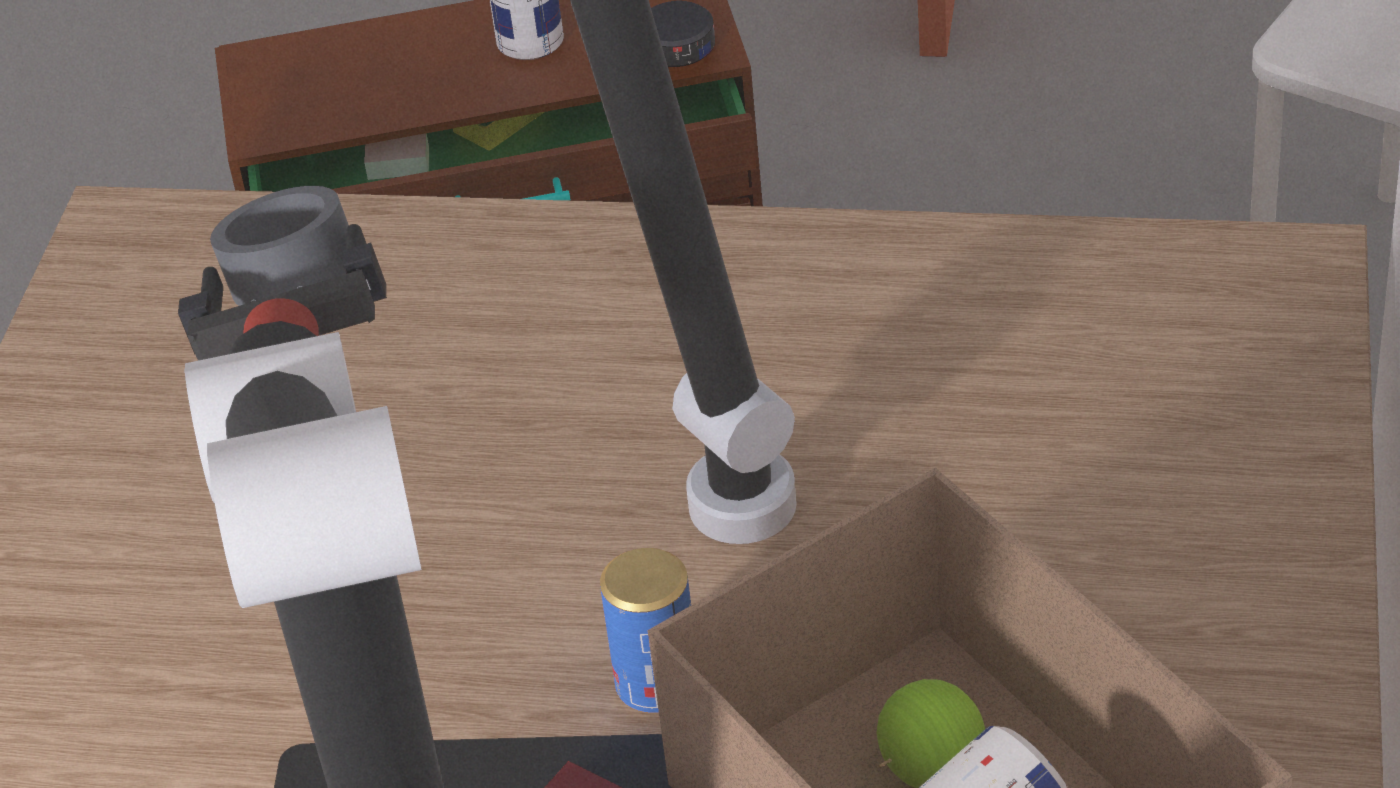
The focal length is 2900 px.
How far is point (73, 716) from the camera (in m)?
2.28
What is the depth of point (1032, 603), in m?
2.12
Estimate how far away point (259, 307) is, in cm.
198.5
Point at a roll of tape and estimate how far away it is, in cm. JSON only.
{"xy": [281, 242], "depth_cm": 207.1}
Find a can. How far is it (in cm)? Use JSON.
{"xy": [636, 610], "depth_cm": 215.0}
